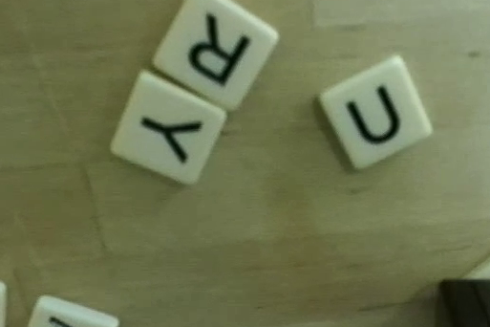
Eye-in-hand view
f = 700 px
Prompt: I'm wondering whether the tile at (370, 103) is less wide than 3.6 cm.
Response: yes

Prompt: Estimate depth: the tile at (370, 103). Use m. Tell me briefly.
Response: The depth of the tile at (370, 103) is 0.15 m.

